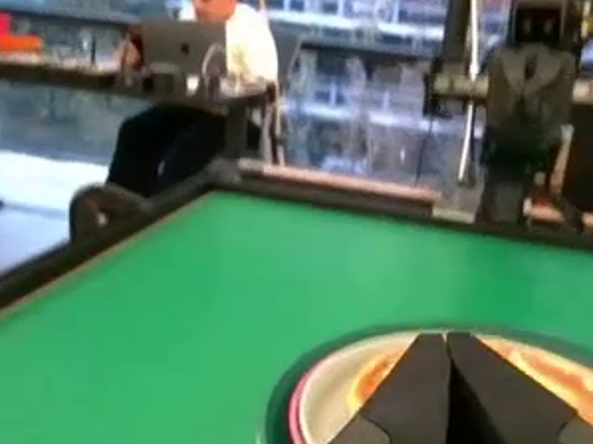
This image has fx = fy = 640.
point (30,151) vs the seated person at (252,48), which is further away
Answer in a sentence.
Looking at point (30,151) and the seated person at (252,48), the one further back is point (30,151).
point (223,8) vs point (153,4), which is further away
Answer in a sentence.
Looking at point (223,8) and point (153,4), the one further back is point (153,4).
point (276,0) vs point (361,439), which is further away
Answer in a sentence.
Looking at point (276,0) and point (361,439), the one further back is point (276,0).
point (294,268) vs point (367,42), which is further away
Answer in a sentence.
Looking at point (294,268) and point (367,42), the one further back is point (367,42).
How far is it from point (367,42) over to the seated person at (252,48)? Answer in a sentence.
Taking depth into account, point (367,42) and the seated person at (252,48) are 95 cm apart.
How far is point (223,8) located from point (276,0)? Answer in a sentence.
Point (276,0) lies at a distance from point (223,8) of about 86 cm.
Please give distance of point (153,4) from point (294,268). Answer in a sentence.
Going straight from point (153,4) to point (294,268) covers 307 cm.
